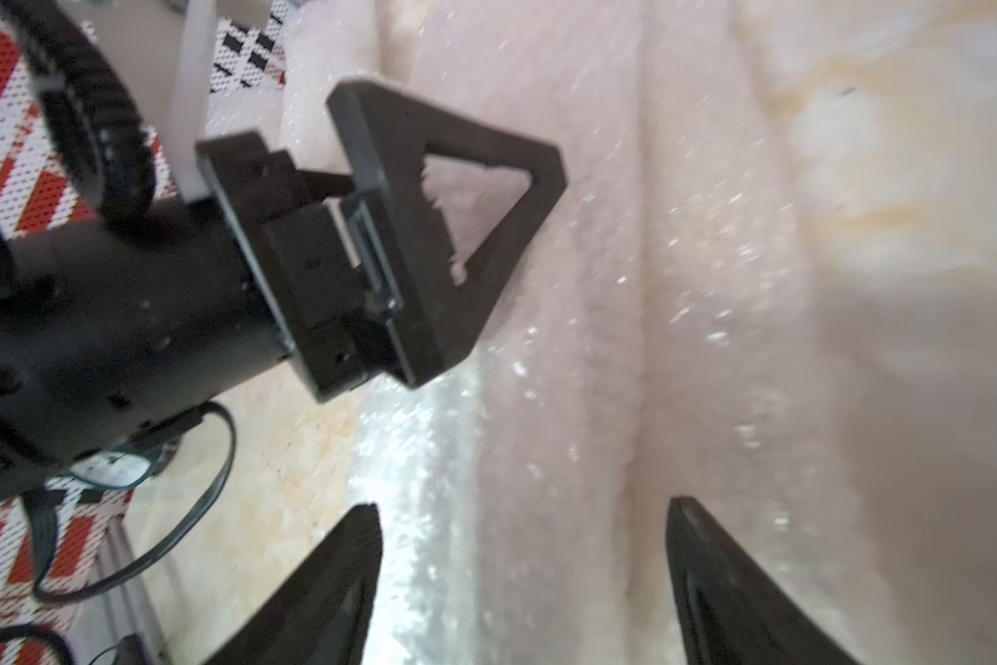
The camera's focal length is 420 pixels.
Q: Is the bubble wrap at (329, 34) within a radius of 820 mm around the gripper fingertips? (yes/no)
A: yes
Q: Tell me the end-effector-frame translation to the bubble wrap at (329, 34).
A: 171 mm to the left, then 117 mm up, then 363 mm forward
